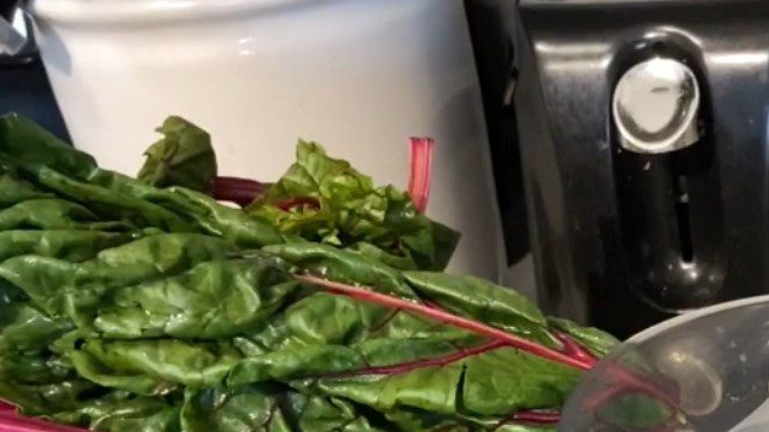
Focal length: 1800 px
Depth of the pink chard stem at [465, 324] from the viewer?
The camera is 648 mm from the pink chard stem at [465, 324].

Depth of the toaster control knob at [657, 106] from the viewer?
The camera is 715 mm from the toaster control knob at [657, 106].

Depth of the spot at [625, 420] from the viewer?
The camera is 583 mm from the spot at [625, 420].

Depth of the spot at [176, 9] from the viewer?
The camera is 794 mm from the spot at [176, 9].

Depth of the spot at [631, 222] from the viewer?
The camera is 756 mm from the spot at [631, 222].

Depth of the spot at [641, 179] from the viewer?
The camera is 740 mm from the spot at [641, 179].

